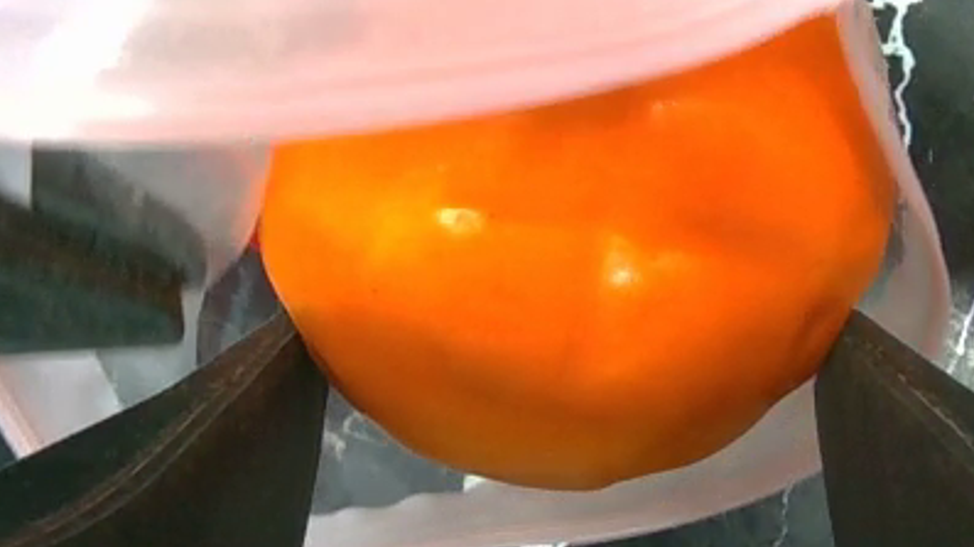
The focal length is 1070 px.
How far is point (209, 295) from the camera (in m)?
0.133
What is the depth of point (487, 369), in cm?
11.7
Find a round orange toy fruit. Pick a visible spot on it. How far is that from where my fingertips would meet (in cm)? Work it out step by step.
Where the fingertips would meet: at (572, 331), depth: about 14.9 cm
Round orange toy fruit: at (572, 271), depth: about 11.3 cm
Forward = object depth - fingertip depth = 11.3 - 14.9 = -3.6 cm
Right of the fingertips: about 0.1 cm
Down from the fingertips: about -1.1 cm
Distance = sqrt(forward^2 + right^2 + down^2) = sqrt((-3.6)^2 + 0.1^2 + (-1.1)^2) = 3.8 cm
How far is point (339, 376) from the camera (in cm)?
12.6
